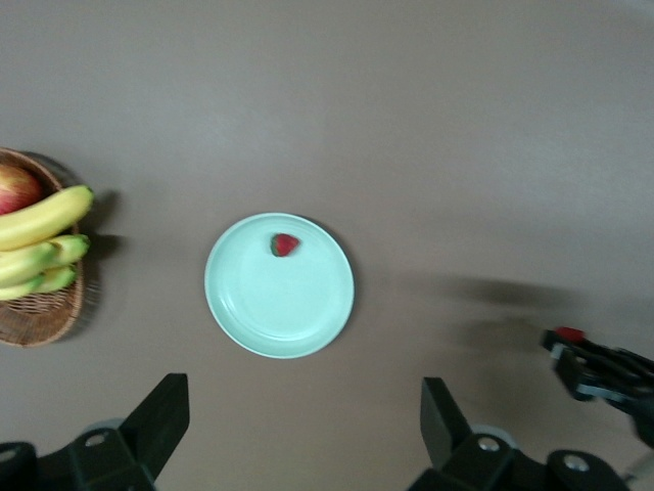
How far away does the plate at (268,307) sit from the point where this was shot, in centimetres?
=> Depth: 55.2 cm.
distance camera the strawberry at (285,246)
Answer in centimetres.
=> The camera is 51.0 cm from the strawberry at (285,246).
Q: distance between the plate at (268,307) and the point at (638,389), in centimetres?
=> They're about 41.5 cm apart.
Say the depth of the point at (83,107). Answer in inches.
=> 20.7 in or so.
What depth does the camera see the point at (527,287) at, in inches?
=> Approximately 20.3 in.
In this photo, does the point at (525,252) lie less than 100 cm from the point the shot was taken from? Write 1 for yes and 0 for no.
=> 1
